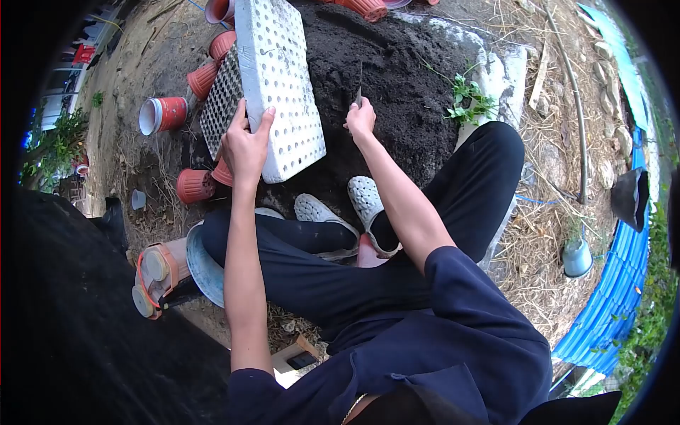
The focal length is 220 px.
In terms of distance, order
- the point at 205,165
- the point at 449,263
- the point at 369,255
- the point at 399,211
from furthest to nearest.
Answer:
the point at 205,165 > the point at 369,255 > the point at 399,211 > the point at 449,263

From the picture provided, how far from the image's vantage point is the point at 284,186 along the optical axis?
828 mm

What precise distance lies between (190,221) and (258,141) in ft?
3.154

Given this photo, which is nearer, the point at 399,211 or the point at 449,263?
the point at 449,263

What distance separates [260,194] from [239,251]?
60.1 centimetres

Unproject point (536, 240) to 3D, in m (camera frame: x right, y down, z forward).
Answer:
(0.822, 0.098, 0.711)

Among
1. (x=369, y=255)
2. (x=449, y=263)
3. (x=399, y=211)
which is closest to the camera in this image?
(x=449, y=263)

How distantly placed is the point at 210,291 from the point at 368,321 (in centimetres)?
56.0

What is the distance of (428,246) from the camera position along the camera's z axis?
340mm

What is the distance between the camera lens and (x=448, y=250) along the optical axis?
0.300 m

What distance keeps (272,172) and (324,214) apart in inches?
15.45

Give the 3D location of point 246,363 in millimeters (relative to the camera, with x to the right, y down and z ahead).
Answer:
(-159, 219, 247)

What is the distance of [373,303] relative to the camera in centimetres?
43.4

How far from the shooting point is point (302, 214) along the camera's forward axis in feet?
2.592

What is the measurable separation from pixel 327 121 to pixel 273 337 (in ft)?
3.299

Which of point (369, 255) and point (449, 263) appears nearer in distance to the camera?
point (449, 263)

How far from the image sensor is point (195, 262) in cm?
61.6

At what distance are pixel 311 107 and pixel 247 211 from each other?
0.347m

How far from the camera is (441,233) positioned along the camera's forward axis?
0.350 meters

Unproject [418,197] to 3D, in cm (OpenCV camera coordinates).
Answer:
(12.1, -3.7, 38.9)

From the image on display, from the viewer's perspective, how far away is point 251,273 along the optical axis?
0.329 metres

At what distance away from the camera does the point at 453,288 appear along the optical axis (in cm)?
25.3
